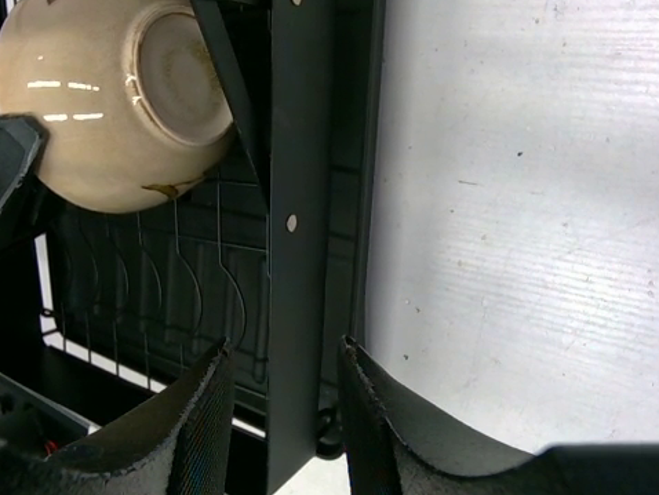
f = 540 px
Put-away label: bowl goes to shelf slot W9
Q: Approach-axis distance from fingertips to the bowl located at (116, 82), please. Roughly is fine.
A: 118 millimetres.
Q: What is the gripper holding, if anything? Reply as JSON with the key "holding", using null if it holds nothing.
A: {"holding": null}
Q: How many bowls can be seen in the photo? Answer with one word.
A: One
Q: Is the bowl located at (116, 82) to the gripper's left or to its right?
A: Left.
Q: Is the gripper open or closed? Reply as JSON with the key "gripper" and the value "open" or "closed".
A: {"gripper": "open"}
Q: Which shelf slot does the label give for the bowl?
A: Slot W9
